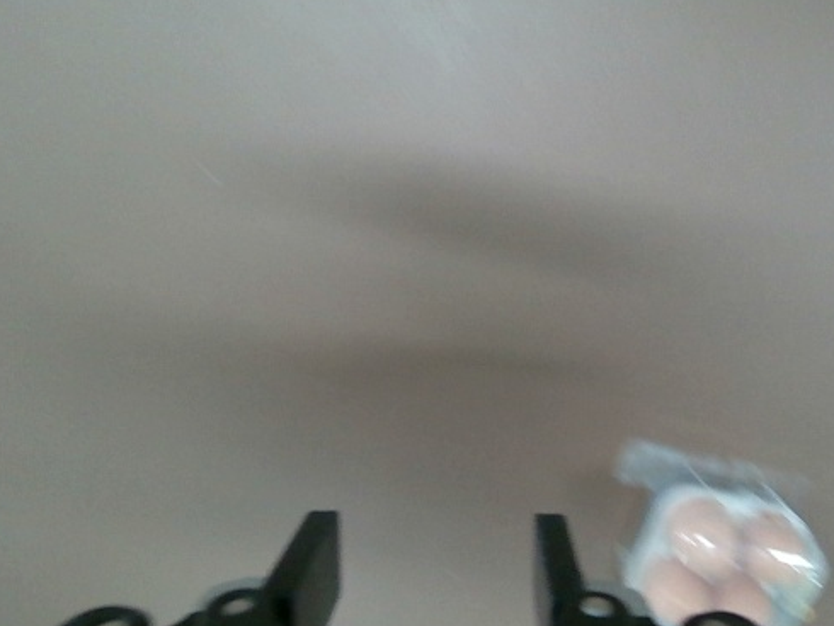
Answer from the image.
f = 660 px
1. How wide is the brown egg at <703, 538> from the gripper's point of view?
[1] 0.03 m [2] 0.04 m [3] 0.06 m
2
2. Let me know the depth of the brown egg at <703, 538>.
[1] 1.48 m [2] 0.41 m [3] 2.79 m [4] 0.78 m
2
